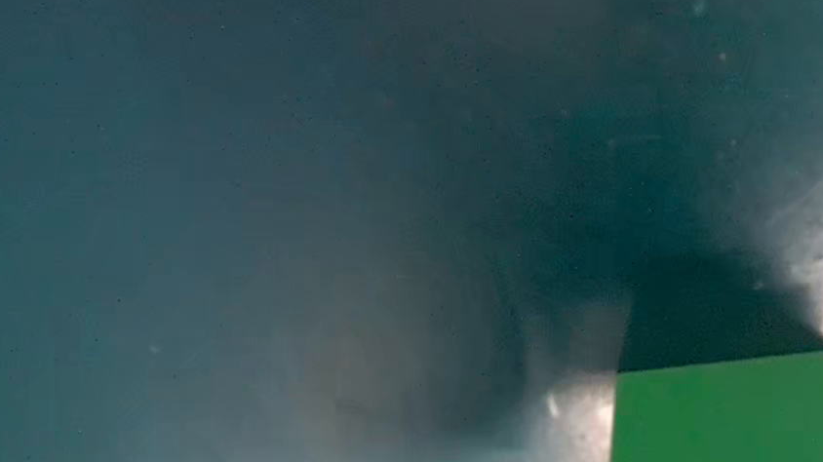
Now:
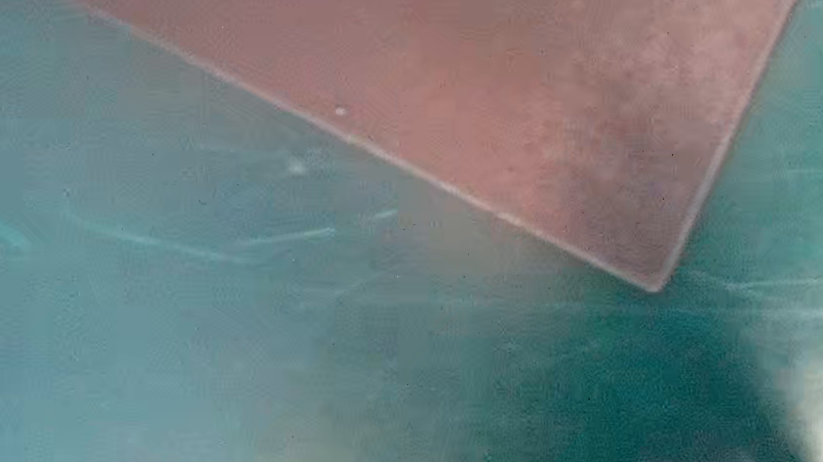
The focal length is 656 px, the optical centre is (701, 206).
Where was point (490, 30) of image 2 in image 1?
out of view
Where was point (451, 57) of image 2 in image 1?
out of view
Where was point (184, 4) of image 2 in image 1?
out of view
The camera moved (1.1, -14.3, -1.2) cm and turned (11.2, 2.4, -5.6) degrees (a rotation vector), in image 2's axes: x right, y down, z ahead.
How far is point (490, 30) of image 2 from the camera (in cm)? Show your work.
Match in image 1: out of view, so can't triangulate
Estimated depth ≈ 8.4 cm
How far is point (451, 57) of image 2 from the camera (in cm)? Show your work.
Match in image 1: out of view, so can't triangulate
Estimated depth ≈ 8.4 cm
